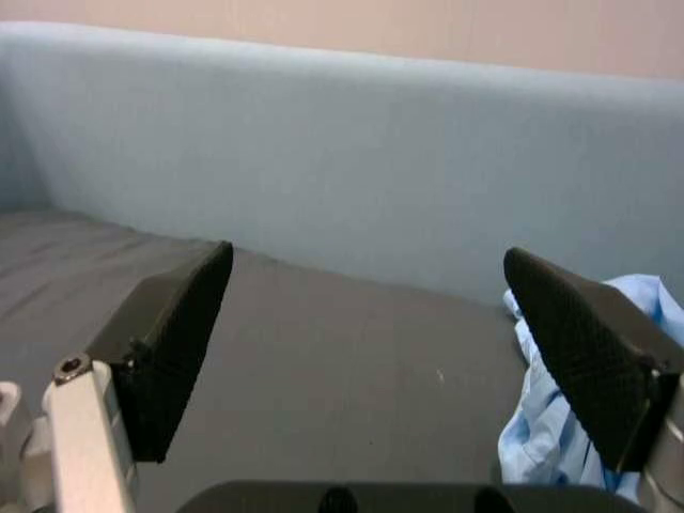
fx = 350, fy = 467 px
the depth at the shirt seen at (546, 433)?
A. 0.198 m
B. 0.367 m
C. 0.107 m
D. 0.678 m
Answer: B.
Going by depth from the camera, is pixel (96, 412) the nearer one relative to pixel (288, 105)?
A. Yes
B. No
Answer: A.
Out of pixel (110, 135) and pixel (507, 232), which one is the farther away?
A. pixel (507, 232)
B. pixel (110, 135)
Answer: B.
